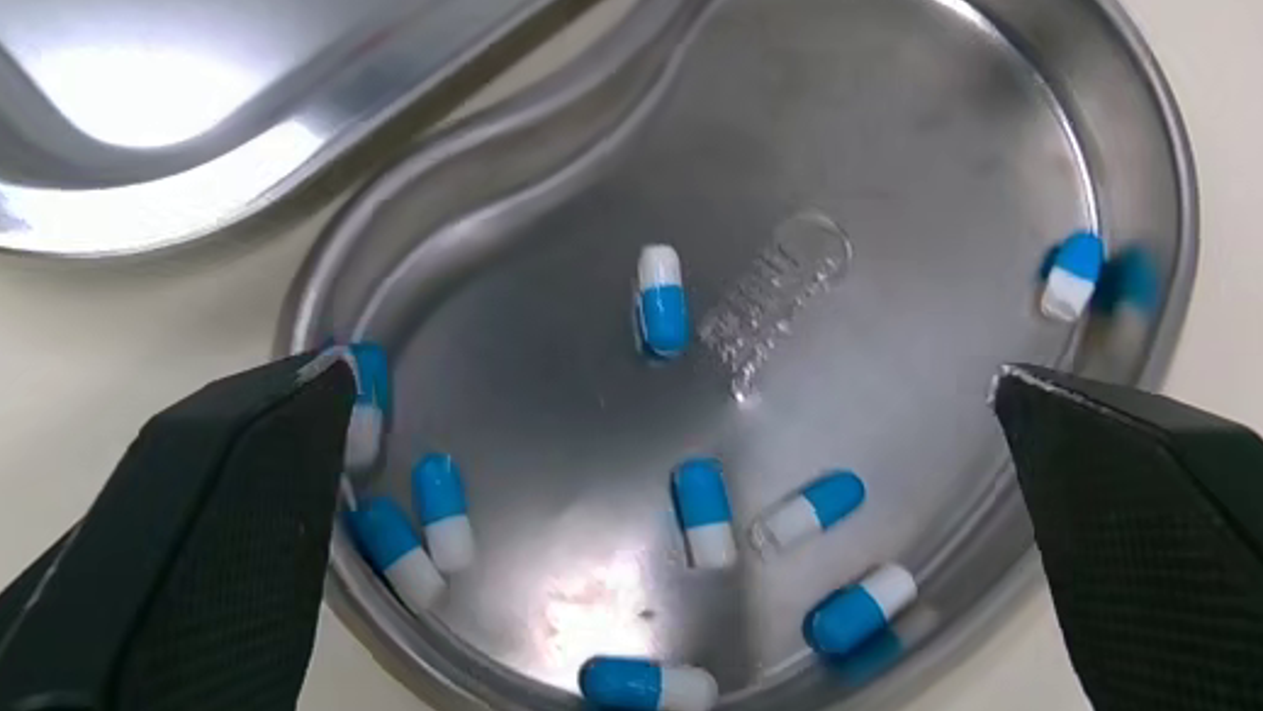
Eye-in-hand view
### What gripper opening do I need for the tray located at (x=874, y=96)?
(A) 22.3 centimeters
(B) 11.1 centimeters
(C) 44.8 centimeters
(B) 11.1 centimeters

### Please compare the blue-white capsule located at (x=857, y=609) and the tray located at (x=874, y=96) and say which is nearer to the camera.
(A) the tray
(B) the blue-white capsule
(B) the blue-white capsule

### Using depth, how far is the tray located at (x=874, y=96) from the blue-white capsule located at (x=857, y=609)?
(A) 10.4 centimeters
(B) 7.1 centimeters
(A) 10.4 centimeters

